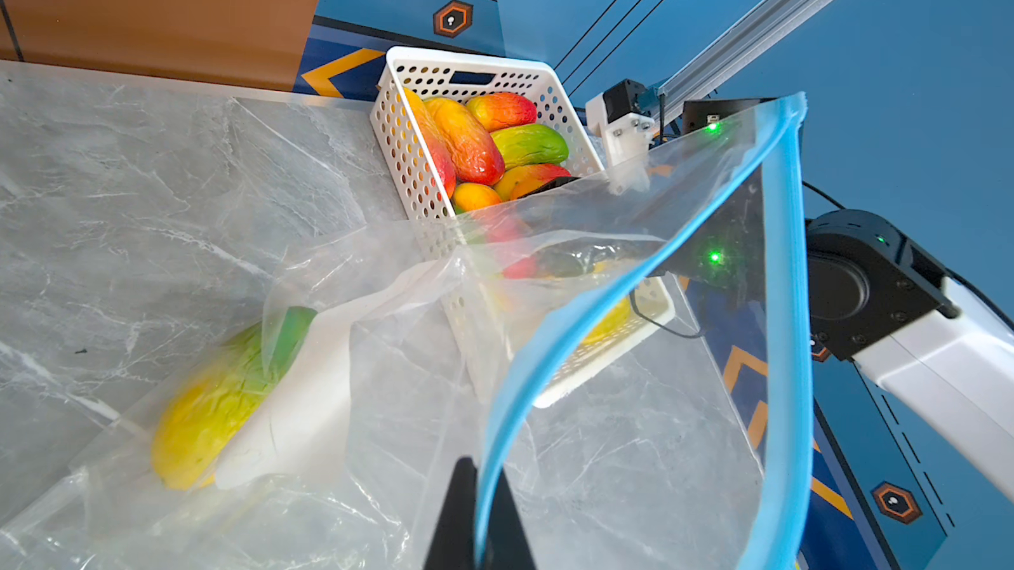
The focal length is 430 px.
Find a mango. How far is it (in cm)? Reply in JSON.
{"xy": [479, 163], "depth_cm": 47.2}
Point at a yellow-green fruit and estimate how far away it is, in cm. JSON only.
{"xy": [529, 145], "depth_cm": 52.2}
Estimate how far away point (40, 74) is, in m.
0.323
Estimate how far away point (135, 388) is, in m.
0.279
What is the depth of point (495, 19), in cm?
47.1
